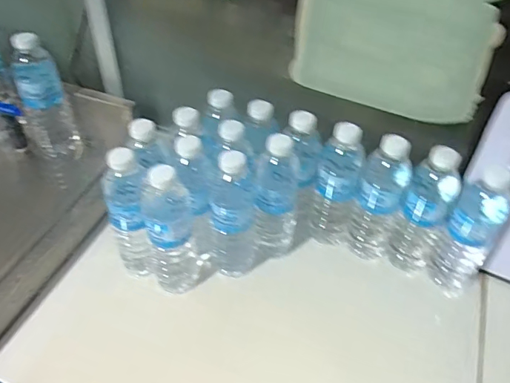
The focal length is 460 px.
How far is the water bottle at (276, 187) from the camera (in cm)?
65.4
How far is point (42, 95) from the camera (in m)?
0.717
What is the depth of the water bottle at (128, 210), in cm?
61.3
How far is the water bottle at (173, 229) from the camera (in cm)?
60.8
